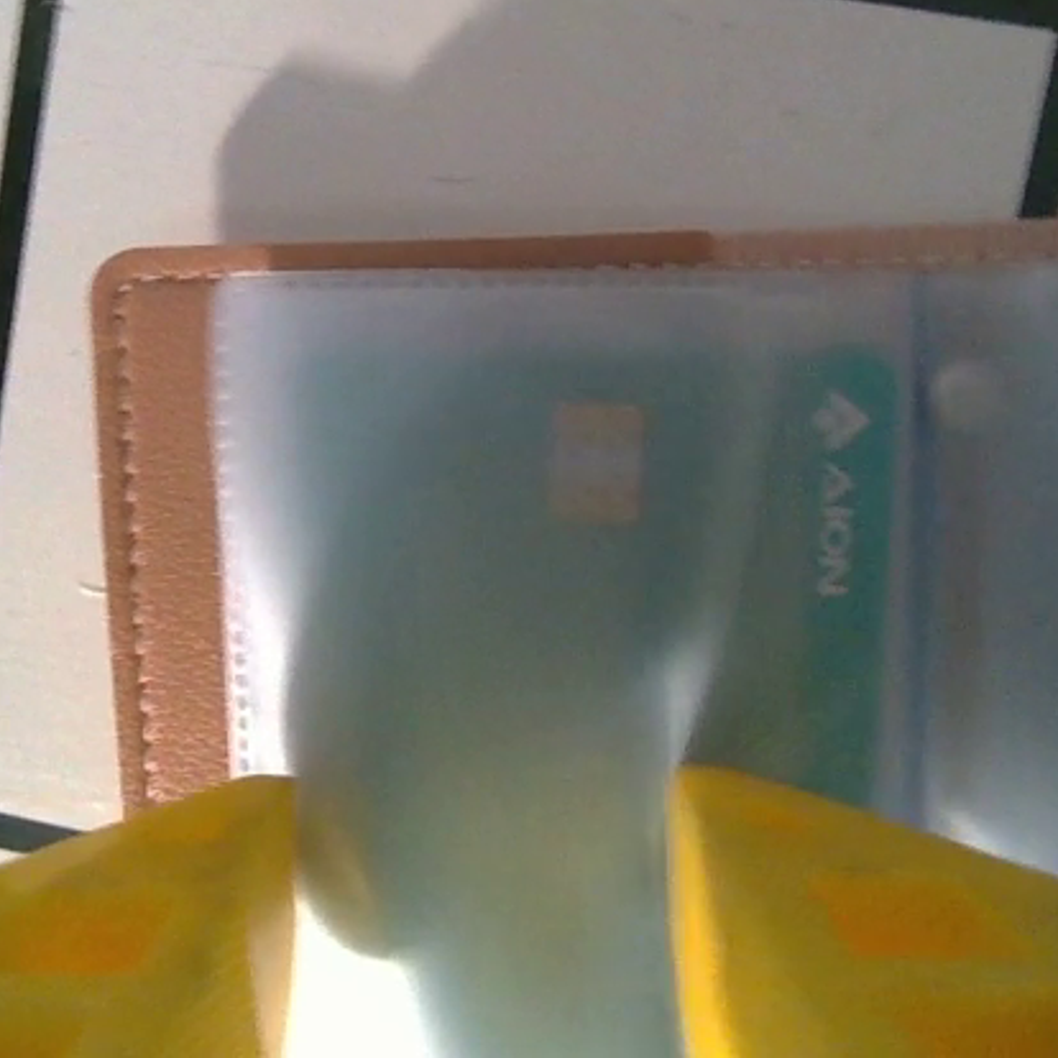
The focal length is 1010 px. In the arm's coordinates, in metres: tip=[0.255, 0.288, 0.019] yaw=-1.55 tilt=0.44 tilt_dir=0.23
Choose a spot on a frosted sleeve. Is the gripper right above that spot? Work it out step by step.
Frosted sleeve: pixel (486, 599)
Spot straight below the gripper: (482, 822)
Offset right in the picture ≈ 0.001 m
Offset up in the picture ≈ 0.021 m
Picture right, in the arm's axes = (cos(yaw), sin(yaw)) = (cos(-1.55), sin(-1.55)) = (0.021, -1.000)
Picture up, in the arm's axes = (-sin(yaw), cos(yaw)) = (1.000, 0.021)
Move = offset right × picture right + offset up × picture up = 0.001 × (0.021, -1.000) + 0.021 × (1.000, 0.021) = (0.021, -0.001) m
Goal = tip + move = (0.255, 0.288) + (0.021, -0.001) = (0.276, 0.287) m
Length of the move = √(0.021² + (-0.001)²) = 0.021 m
Lined up (within 0.02 m)? 0.021 ≥ 0.02, so no
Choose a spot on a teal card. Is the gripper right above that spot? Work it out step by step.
Teal card: pixel (831, 522)
Spot straight below the gripper: (482, 822)
Offset right in the picture ≈ 0.033 m
Offset up in the picture ≈ 0.027 m
Picture right, in the arm's axes = (cos(yaw), sin(yaw)) = (cos(-1.55), sin(-1.55)) = (0.021, -1.000)
Picture up, in the arm's axes = (-sin(yaw), cos(yaw)) = (1.000, 0.021)
Move = offset right × picture right + offset up × picture up = 0.033 × (0.021, -1.000) + 0.027 × (1.000, 0.021) = (0.028, -0.032) m
Goal = tip + move = (0.255, 0.288) + (0.028, -0.032) = (0.283, 0.256) m
Length of the move = √(0.028² + (-0.032)²) = 0.043 m
Lined up (within 0.02 m)? 0.043 ≥ 0.02, so no
